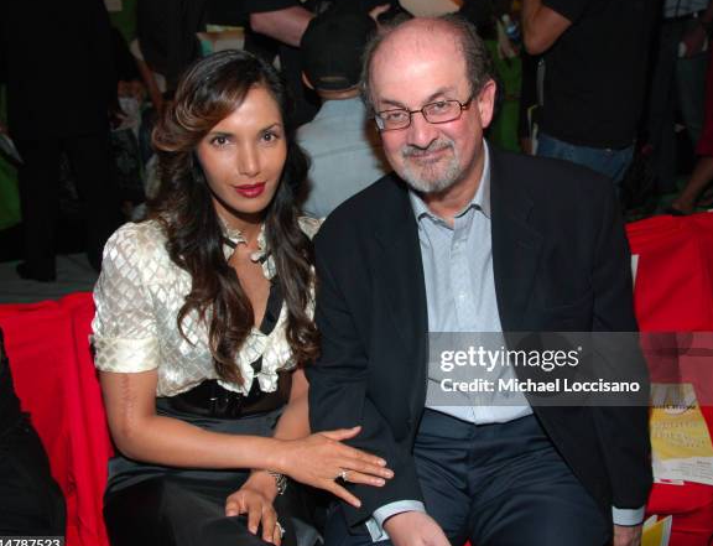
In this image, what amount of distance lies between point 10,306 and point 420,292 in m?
1.10

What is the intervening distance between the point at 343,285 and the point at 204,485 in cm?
56

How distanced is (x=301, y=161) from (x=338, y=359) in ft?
1.71

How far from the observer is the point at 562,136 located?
10.1 ft

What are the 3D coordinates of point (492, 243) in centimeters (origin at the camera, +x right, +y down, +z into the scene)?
(31, -7, 177)

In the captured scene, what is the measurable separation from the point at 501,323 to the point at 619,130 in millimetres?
1575

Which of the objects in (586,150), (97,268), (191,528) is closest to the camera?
(191,528)

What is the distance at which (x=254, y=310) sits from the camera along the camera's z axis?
1906 mm

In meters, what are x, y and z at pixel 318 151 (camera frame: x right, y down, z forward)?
(-0.11, -0.37, 2.39)

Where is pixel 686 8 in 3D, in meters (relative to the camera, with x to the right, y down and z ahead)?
(2.03, -1.63, 4.83)

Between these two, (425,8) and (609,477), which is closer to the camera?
(609,477)

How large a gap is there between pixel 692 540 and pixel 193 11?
10.4 feet

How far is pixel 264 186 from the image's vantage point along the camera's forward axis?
1838mm

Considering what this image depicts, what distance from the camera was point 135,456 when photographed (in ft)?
5.95

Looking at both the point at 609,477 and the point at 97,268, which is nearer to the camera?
the point at 609,477

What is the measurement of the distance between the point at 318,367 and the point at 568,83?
1.74 meters

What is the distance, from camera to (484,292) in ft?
5.92

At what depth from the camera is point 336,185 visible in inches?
94.5

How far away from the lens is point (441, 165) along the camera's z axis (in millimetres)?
1707

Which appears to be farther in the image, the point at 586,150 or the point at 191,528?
the point at 586,150

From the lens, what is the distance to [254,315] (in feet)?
6.18

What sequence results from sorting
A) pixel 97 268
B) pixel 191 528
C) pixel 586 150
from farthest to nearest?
1. pixel 97 268
2. pixel 586 150
3. pixel 191 528

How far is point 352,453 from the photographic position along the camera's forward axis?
175cm
